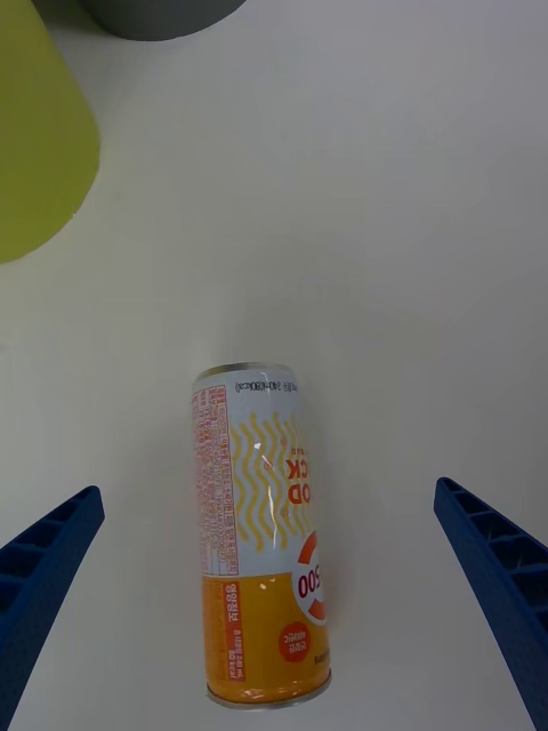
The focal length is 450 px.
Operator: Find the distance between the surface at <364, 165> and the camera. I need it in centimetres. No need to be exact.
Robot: roughly 27 cm
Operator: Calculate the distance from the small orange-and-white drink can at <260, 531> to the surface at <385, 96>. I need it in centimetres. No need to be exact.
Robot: roughly 27 cm
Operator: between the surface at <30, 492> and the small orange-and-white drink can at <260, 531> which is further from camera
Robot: the surface at <30, 492>
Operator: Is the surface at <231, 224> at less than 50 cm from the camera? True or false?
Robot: true
